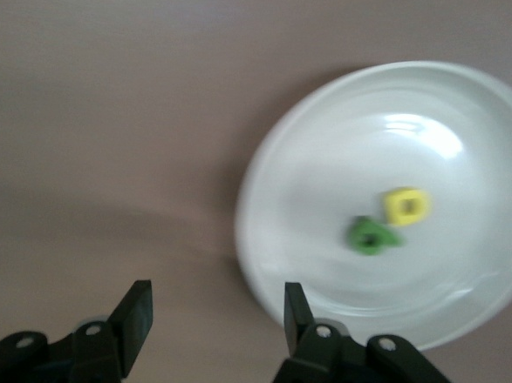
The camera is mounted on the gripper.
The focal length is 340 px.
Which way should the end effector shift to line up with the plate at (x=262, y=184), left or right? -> Right.
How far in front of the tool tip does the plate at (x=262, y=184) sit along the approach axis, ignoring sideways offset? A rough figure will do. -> Approximately 5 centimetres.
